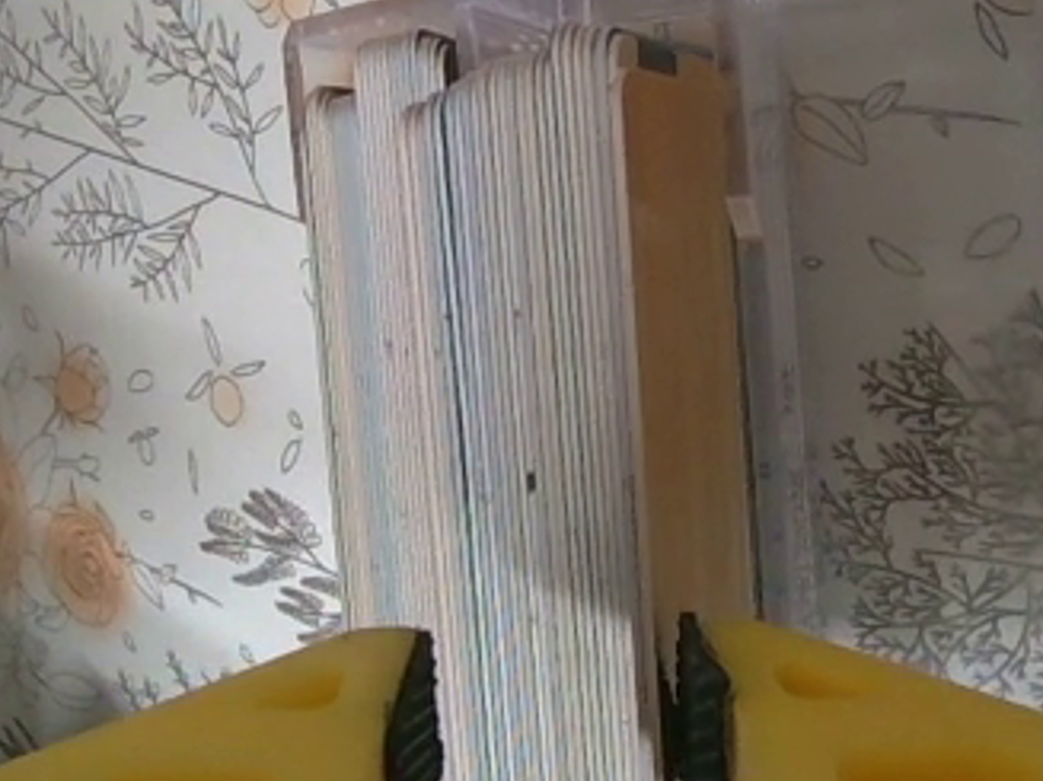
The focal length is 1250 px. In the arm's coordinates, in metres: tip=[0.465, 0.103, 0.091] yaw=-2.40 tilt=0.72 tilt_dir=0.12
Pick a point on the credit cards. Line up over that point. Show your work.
Credit cards: at (534, 368)
Spot straight below the gripper: (661, 617)
Gap right in the picture ≈ -0.014 m
Gap up in the picture ≈ 0.019 m
Picture right, in the arm's axes = (cos(yaw), sin(yaw)) = (cos(-2.40), sin(-2.40)) = (-0.737, -0.675)
Picture up, in the arm's axes = (-sin(yaw), cos(yaw)) = (0.675, -0.737)
Move = gap right × picture right + gap up × picture up = -0.014 × (-0.737, -0.675) + 0.019 × (0.675, -0.737) = (0.023, -0.005) m
Target = tip + move = (0.465, 0.103) + (0.023, -0.005) = (0.488, 0.098) m
Length of the move = √(0.023² + (-0.005)²) = 0.024 m
Lined up already (within 0.02 m)? 0.024 ≥ 0.02, so no
